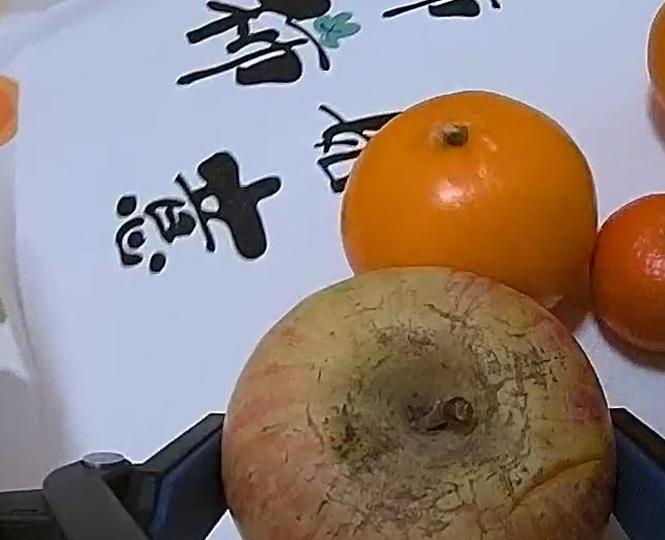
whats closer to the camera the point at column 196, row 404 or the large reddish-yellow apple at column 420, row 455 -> large reddish-yellow apple at column 420, row 455
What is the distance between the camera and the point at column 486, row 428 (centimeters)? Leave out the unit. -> 12
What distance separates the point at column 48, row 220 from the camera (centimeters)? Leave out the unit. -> 25
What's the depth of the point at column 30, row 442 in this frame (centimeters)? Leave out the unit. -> 18
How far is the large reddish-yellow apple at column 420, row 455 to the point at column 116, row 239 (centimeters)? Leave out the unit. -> 16
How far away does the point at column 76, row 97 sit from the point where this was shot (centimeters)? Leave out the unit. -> 29
